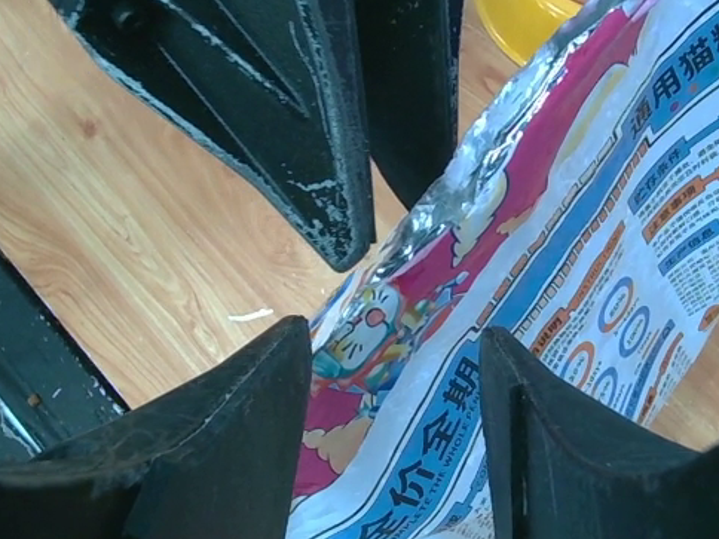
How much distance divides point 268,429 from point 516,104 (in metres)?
0.094

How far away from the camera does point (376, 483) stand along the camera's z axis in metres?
0.181

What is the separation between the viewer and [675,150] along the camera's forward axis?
21.6 centimetres

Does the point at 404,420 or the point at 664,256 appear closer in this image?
the point at 404,420

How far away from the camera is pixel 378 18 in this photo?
0.163m

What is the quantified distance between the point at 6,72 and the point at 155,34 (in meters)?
0.488

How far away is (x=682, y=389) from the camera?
403 mm

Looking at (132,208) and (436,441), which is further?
(132,208)

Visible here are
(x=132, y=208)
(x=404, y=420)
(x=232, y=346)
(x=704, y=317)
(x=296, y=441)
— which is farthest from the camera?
(x=132, y=208)

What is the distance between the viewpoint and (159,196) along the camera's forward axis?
507 mm

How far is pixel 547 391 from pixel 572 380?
159 mm

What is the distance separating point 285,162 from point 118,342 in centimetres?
39.2

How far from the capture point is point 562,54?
0.146 m

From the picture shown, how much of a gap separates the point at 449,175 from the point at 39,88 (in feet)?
1.647

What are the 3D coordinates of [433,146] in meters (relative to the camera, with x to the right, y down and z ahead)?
(0.020, -0.033, 0.168)

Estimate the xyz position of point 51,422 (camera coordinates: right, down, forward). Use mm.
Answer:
(-226, 113, 493)

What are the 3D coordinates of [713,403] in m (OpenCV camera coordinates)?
(0.232, 0.088, 0.398)

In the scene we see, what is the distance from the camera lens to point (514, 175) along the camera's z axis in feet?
0.506

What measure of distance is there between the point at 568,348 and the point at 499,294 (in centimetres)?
6.2

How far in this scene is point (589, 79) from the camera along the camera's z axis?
0.506 ft

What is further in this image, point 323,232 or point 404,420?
point 404,420

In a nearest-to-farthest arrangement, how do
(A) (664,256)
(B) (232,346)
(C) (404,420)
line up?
1. (C) (404,420)
2. (A) (664,256)
3. (B) (232,346)

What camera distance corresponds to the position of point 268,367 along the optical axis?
117 mm
